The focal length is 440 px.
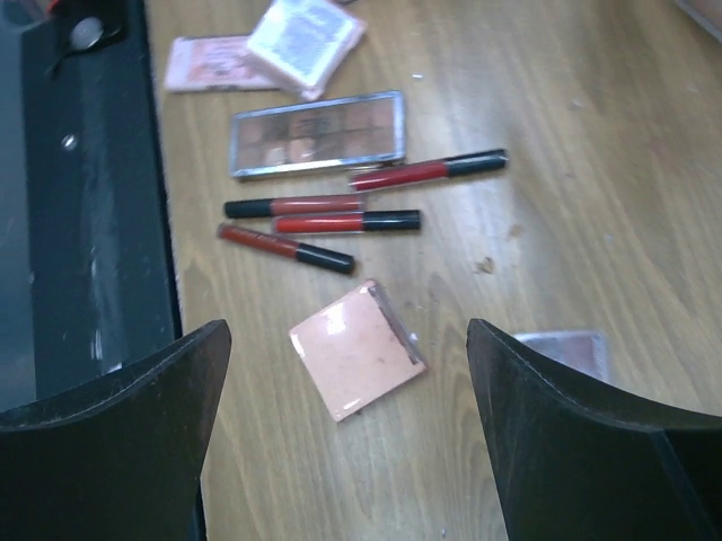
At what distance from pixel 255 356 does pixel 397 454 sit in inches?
4.51

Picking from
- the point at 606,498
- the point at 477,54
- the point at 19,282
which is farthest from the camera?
the point at 19,282

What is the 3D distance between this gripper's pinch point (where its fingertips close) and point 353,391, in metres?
0.136

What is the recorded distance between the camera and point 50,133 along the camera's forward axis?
383 millimetres

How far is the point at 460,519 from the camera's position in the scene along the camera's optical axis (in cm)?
25.7

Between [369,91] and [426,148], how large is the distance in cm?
6.3

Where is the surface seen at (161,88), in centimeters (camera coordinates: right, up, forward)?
(-16.9, 15.4, 36.6)

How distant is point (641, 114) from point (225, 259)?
29.4cm

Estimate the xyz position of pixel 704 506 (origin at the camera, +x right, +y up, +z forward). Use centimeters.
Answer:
(3.9, -2.7, 5.1)

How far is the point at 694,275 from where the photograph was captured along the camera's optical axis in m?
0.252

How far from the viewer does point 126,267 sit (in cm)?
34.2

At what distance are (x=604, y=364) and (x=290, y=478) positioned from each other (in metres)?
0.203

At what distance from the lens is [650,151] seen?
269mm

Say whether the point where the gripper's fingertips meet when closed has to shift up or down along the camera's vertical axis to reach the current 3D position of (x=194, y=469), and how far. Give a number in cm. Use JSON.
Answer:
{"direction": "down", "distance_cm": 3.4}

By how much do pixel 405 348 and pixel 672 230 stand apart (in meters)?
0.173

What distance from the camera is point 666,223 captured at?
260mm

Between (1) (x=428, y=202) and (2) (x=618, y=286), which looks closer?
(2) (x=618, y=286)

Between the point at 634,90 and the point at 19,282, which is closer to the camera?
the point at 634,90

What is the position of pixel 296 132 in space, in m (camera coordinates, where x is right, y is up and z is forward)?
(-0.049, 0.102, 0.320)

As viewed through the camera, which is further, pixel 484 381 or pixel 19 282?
pixel 19 282

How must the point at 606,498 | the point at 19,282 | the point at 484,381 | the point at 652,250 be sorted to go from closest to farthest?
the point at 606,498 < the point at 484,381 < the point at 652,250 < the point at 19,282

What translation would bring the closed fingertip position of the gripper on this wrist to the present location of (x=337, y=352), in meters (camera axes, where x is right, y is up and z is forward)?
(-0.011, -0.031, 0.131)

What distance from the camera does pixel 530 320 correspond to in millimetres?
268

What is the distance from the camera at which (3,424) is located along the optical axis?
6.9 cm

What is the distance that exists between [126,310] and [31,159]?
6.93 inches

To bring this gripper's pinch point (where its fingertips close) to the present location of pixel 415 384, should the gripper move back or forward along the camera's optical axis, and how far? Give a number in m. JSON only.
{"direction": "forward", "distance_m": 0.128}

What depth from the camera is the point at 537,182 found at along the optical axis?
0.282 meters
